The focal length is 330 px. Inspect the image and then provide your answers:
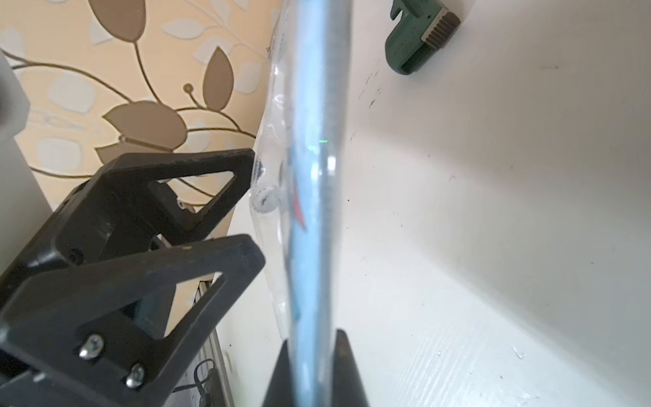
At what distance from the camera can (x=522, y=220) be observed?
0.196 m

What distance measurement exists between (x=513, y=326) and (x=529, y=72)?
0.462ft

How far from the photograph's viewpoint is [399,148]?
0.282 metres

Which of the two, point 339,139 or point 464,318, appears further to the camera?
point 464,318

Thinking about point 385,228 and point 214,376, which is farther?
point 214,376

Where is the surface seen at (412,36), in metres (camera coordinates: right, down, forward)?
(0.072, -0.130, 0.261)

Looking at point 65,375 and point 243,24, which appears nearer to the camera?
point 65,375

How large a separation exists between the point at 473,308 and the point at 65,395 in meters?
0.210

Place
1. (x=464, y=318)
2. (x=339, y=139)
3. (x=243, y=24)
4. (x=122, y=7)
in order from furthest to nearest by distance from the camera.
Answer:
(x=243, y=24), (x=122, y=7), (x=464, y=318), (x=339, y=139)

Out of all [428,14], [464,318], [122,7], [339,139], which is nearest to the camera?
[339,139]

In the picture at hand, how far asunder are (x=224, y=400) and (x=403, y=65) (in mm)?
496

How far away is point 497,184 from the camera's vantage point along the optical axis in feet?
0.690

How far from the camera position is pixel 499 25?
0.222 m

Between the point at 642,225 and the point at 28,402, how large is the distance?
265 millimetres

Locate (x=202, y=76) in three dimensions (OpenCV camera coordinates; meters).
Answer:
(-0.232, -0.226, 0.585)

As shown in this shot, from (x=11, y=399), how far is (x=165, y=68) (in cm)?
54.5

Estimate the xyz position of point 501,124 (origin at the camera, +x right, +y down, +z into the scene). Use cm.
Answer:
(11.3, -4.8, 21.3)

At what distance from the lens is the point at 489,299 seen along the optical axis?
20.6cm

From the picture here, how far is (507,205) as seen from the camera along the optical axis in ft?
0.667

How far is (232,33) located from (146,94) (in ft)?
0.623

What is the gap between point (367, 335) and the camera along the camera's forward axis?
283 millimetres

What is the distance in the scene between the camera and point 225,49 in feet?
1.919

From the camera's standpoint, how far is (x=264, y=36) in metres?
0.608
